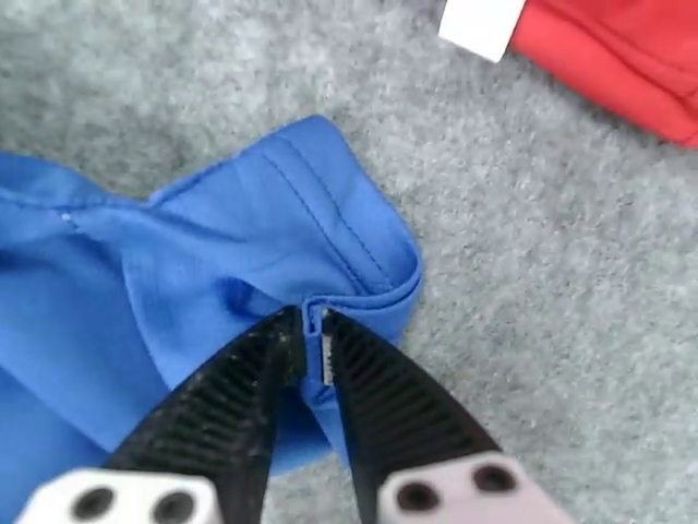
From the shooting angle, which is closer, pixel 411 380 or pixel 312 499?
pixel 411 380

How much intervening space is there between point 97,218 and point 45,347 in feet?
0.103

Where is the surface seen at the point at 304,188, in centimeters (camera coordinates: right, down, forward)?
(-0.9, -1.5, 11.3)

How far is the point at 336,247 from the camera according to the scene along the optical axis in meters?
0.118

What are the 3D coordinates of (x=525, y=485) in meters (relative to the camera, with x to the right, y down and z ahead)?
(0.027, 0.035, 0.075)

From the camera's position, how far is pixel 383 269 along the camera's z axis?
121mm

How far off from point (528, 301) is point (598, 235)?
2.6cm

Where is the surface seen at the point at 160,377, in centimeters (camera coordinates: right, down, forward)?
(-4.4, 2.9, 12.0)

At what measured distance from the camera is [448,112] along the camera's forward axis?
0.120m

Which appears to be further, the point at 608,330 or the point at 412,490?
the point at 608,330

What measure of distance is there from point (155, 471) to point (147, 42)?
0.279 ft

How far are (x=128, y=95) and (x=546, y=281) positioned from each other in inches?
4.51

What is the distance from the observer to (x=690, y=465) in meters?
0.165

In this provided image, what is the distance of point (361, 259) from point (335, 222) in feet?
0.037

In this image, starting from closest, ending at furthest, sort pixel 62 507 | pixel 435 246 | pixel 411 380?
pixel 62 507 < pixel 411 380 < pixel 435 246

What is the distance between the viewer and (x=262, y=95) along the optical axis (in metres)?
0.112

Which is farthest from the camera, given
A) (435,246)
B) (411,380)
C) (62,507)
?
(435,246)

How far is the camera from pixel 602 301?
141 mm

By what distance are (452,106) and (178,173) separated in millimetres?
66

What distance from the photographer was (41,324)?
109 mm

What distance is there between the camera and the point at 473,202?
0.127 meters

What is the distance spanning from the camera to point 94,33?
10.4 centimetres

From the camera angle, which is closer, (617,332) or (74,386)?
(74,386)
